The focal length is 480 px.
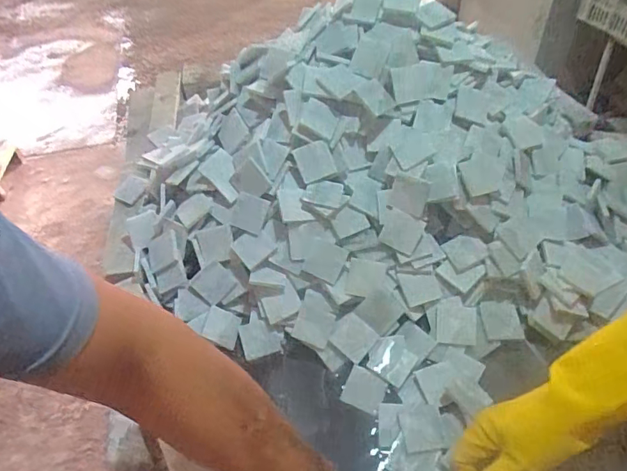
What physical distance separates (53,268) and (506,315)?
0.534 metres

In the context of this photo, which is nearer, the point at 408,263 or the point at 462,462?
the point at 462,462

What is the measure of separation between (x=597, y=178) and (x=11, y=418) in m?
1.430

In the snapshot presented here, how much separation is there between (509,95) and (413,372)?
391 millimetres

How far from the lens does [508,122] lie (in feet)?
2.087

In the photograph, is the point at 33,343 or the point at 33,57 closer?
the point at 33,343

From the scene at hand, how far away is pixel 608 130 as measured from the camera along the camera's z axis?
73.4 cm

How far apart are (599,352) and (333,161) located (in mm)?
367

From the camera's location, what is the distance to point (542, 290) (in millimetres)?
605

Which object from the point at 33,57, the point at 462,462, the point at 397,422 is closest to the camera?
the point at 462,462

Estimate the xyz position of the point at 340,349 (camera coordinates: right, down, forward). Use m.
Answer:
(0.034, 0.146, 0.615)

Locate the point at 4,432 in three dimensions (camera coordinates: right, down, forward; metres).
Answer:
(-0.797, 0.506, 1.230)

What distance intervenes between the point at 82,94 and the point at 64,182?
334mm

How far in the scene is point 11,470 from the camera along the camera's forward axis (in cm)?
118.5

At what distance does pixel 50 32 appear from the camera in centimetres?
179.6

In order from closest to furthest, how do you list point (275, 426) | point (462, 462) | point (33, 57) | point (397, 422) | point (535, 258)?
point (275, 426), point (462, 462), point (397, 422), point (535, 258), point (33, 57)

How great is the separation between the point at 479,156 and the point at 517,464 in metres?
0.351

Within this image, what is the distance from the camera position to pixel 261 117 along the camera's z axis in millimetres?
642

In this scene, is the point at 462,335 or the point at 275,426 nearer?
the point at 275,426

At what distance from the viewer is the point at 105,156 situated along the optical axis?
1.732m

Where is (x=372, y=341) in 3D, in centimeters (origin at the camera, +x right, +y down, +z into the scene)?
(7.6, 13.7, 61.9)

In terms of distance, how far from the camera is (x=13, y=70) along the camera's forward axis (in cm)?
180.2

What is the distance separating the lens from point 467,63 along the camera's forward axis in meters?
0.602
